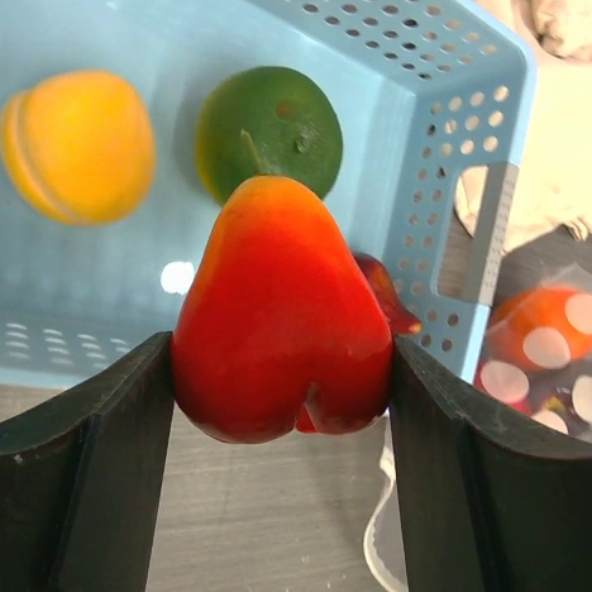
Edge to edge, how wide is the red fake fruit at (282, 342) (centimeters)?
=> 5.2cm
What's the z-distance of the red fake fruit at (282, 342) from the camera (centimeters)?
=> 11.7cm
